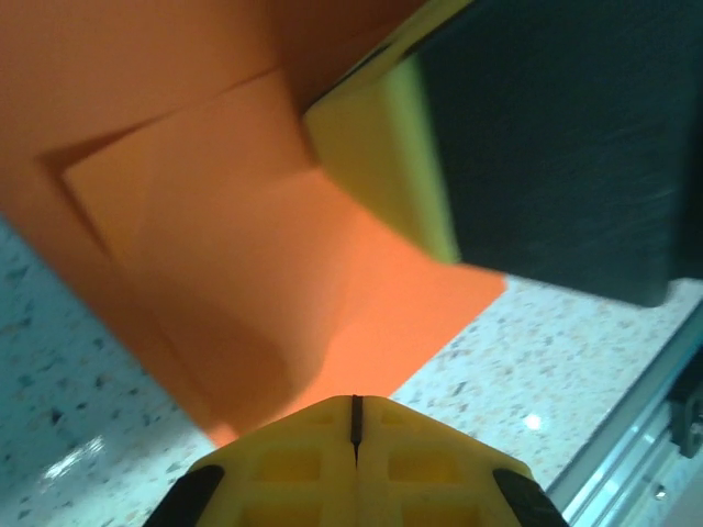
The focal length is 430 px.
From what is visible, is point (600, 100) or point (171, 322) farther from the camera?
point (171, 322)

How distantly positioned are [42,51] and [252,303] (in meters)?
0.058

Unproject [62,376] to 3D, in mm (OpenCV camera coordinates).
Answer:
(-54, 21, 79)

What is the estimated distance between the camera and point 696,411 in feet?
0.883

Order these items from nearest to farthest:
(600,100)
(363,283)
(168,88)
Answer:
(600,100), (168,88), (363,283)

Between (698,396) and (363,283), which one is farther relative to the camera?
(698,396)

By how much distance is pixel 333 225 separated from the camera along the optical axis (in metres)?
0.102

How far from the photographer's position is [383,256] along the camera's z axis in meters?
0.113

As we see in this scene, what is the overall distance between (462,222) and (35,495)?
9.5 centimetres

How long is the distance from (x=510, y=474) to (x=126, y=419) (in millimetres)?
74

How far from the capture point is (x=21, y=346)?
74 millimetres

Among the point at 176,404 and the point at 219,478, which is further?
the point at 176,404

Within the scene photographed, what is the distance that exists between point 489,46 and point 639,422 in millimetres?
271

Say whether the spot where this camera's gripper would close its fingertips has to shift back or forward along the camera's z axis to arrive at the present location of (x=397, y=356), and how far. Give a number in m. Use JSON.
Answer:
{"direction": "forward", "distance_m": 0.031}

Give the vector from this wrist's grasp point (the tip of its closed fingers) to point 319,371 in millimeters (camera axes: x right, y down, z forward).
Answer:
(-10, -6, 18)

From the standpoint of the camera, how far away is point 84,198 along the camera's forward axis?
0.074m

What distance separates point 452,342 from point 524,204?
8.1 cm

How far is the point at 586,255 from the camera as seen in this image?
0.065 m

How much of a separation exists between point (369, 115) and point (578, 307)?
14.6 cm

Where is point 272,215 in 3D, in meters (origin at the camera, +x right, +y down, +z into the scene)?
(-0.017, -0.010, 0.093)

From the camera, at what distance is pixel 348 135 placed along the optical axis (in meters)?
0.075

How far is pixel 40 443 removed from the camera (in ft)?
0.262

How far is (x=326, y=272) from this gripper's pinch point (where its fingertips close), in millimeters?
35

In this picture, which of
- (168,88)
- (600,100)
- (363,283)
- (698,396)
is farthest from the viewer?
(698,396)

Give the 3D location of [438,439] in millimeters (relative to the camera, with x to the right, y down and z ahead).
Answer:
(14, 29, 70)

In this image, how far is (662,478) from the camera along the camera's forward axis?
286 mm

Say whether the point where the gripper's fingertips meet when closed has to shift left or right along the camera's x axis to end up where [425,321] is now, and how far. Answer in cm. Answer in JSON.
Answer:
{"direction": "right", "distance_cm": 2.1}
